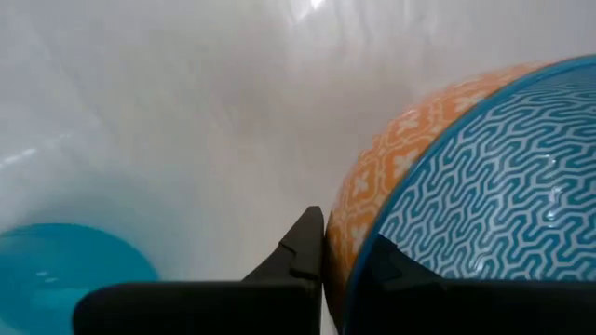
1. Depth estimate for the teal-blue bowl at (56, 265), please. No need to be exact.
127 millimetres
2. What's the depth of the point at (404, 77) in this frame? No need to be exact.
127 millimetres
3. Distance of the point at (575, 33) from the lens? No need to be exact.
131 millimetres
